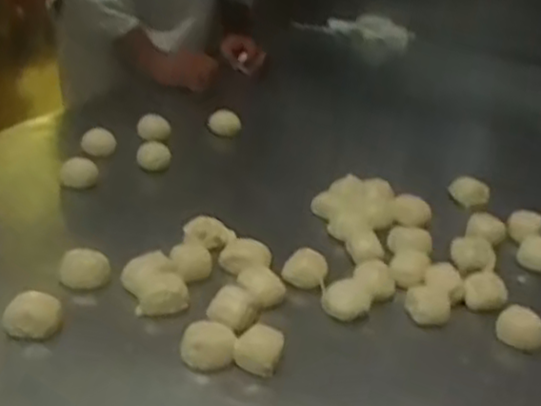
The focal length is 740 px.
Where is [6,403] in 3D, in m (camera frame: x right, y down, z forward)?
(-0.268, 0.204, 0.763)

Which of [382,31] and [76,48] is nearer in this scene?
[76,48]

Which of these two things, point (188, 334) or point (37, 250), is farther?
point (37, 250)

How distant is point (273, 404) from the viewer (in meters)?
0.770

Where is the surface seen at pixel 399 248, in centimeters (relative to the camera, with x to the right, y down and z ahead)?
(18.5, 6.5, 105.7)

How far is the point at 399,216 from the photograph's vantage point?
46.73 inches

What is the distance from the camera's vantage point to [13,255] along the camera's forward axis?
98.6cm

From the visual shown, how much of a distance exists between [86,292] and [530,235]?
657 mm

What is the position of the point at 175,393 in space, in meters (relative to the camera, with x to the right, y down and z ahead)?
(-0.098, 0.198, 0.775)

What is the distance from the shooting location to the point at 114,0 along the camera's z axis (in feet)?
5.549

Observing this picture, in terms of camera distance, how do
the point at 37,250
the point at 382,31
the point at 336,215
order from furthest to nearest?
the point at 382,31 → the point at 336,215 → the point at 37,250

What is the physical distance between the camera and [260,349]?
0.803 meters

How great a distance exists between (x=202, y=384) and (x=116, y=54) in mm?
1169

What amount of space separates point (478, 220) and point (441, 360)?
0.312 metres

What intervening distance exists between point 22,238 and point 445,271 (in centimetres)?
57.0

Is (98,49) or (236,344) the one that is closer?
(236,344)

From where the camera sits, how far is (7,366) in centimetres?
81.8

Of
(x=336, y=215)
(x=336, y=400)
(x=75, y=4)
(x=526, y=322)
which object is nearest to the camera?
(x=336, y=400)

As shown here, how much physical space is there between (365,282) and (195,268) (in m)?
0.215

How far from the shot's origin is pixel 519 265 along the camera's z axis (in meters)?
1.050

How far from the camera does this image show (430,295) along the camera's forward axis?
3.104 feet

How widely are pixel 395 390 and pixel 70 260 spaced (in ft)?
1.390

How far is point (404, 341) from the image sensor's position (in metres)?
0.884
